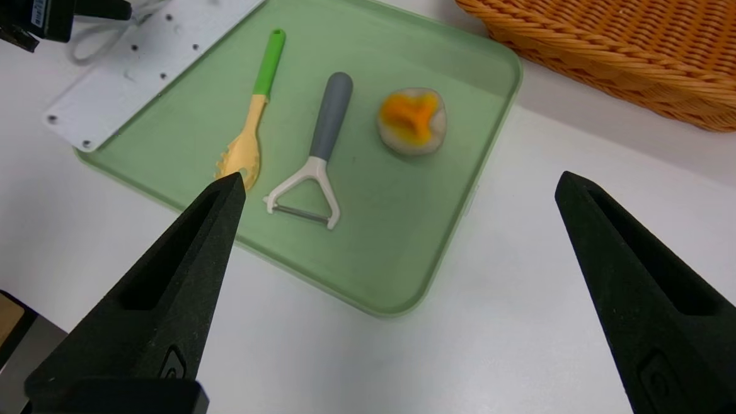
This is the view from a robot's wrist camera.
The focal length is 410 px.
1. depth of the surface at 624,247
Approximately 0.084 meters.
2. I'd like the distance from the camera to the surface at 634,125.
Approximately 0.354 meters.
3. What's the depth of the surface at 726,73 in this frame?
Approximately 0.348 meters.
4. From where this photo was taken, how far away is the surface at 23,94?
Approximately 0.439 meters.
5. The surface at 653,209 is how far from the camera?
Approximately 0.335 meters.
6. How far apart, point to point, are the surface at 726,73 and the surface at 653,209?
Approximately 0.137 meters.
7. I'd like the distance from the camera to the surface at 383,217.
Approximately 0.357 meters.
